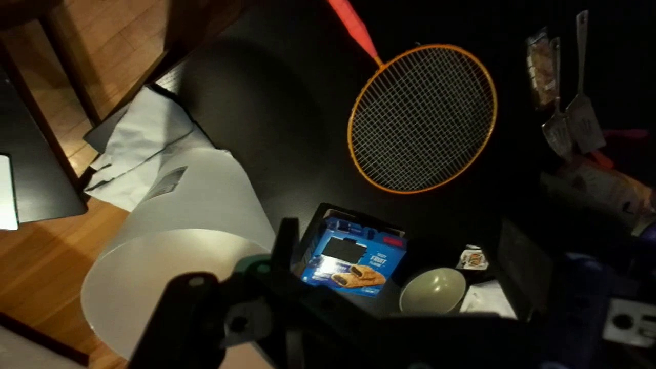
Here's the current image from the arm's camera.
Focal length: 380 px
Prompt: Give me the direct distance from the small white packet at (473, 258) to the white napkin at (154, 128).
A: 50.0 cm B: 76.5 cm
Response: B

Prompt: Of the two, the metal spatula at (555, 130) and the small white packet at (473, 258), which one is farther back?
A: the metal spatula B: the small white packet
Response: B

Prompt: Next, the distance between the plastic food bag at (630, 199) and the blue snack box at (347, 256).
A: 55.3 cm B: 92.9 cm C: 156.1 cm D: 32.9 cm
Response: A

